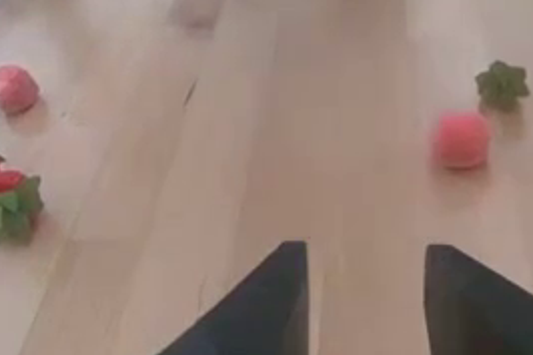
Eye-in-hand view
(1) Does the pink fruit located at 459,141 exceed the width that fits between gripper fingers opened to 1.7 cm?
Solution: yes
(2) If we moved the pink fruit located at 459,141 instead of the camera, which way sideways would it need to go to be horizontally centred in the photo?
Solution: left
